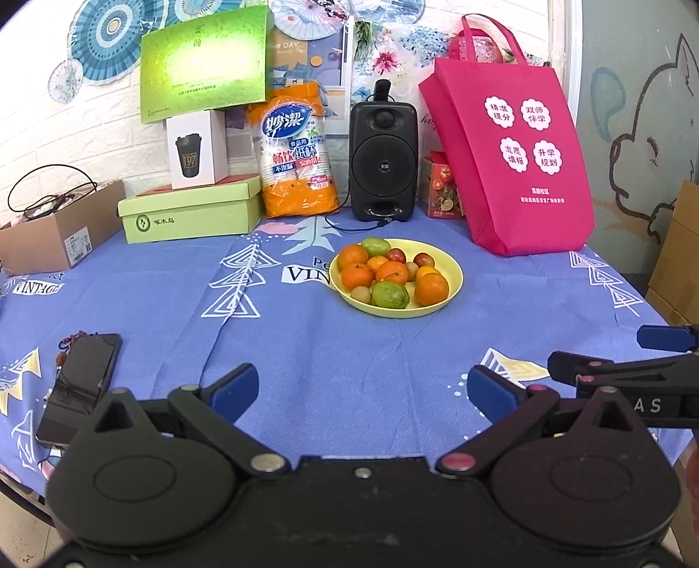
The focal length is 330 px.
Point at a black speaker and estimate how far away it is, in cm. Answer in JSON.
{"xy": [382, 127], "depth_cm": 53.0}
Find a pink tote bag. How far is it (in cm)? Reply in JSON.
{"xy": [503, 123], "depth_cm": 52.3}
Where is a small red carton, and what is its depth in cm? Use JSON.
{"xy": [437, 196], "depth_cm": 60.6}
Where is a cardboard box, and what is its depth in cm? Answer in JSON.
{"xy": [209, 62], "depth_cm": 44.7}
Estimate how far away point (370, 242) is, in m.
0.47
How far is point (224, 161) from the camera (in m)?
0.60
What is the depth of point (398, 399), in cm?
27.3
